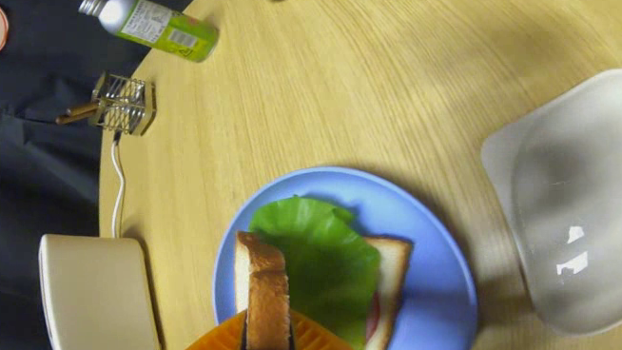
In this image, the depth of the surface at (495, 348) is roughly 131 mm.
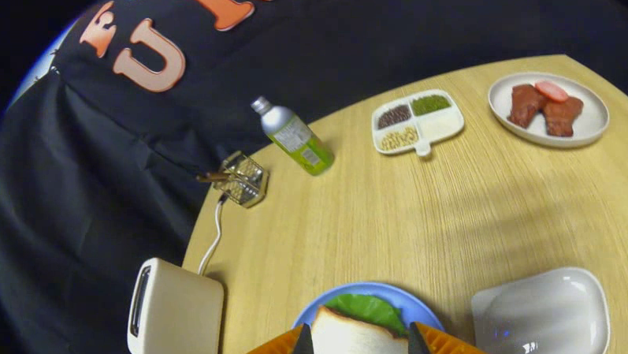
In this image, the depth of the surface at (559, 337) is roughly 102 mm.
